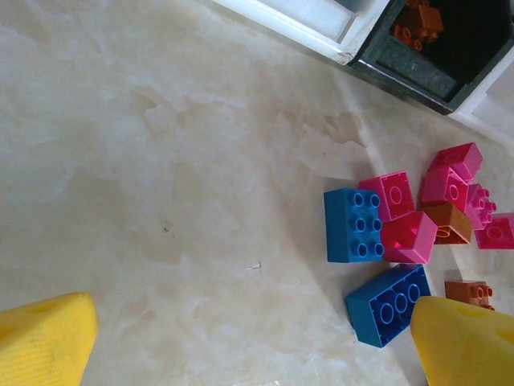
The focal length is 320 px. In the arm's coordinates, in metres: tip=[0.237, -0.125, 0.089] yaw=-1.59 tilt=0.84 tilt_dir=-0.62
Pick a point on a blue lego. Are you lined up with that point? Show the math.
Blue lego: at (381, 307)
Going straight down, the gripper lands at: (172, 290)
Error right in the image ≈ 0.129 m
Error up in the image ≈ -0.014 m
Image right, in the arm's axes = (cos(yaw), sin(yaw)) = (cos(-1.59), sin(-1.59)) = (-0.019, -1.000)
Image up, in the arm's axes = (-sin(yaw), cos(yaw)) = (1.000, -0.019)
Move = error right * image right + error up * image up = 0.129 * (-0.019, -1.000) + (-0.014) * (1.000, -0.019) = (-0.016, -0.129) m
Goal = tip + move = (0.237, -0.125) + (-0.016, -0.129) = (0.221, -0.254) m
Length of the move = sqrt((-0.016)^2 + (-0.129)^2) = 0.130 m
Lined up (within 0.02 m)? 0.130 >= 0.02, so no
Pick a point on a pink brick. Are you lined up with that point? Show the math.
Pink brick: at (464, 158)
Going straight down, the gripper lands at: (172, 290)
Error right in the image ≈ 0.234 m
Error up in the image ≈ 0.101 m
Image right, in the arm's axes = (cos(yaw), sin(yaw)) = (cos(-1.59), sin(-1.59)) = (-0.019, -1.000)
Image up, in the arm's axes = (-sin(yaw), cos(yaw)) = (1.000, -0.019)
Move = error right * image right + error up * image up = 0.234 * (-0.019, -1.000) + 0.101 * (1.000, -0.019) = (0.097, -0.236) m
Goal = tip + move = (0.237, -0.125) + (0.097, -0.236) = (0.334, -0.361) m
Length of the move = sqrt(0.097^2 + (-0.236)^2) = 0.255 m
Lined up (within 0.02 m)? 0.255 >= 0.02, so no
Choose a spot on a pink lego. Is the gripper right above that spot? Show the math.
Pink lego: at (391, 186)
Going straight down, the gripper lands at: (172, 290)
Error right in the image ≈ 0.148 m
Error up in the image ≈ 0.068 m
Image right, in the arm's axes = (cos(yaw), sin(yaw)) = (cos(-1.59), sin(-1.59)) = (-0.019, -1.000)
Image up, in the arm's axes = (-sin(yaw), cos(yaw)) = (1.000, -0.019)
Move = error right * image right + error up * image up = 0.148 * (-0.019, -1.000) + 0.068 * (1.000, -0.019) = (0.065, -0.149) m
Goal = tip + move = (0.237, -0.125) + (0.065, -0.149) = (0.302, -0.274) m
Length of the move = sqrt(0.065^2 + (-0.149)^2) = 0.163 m
Lined up (within 0.02 m)? 0.163 >= 0.02, so no
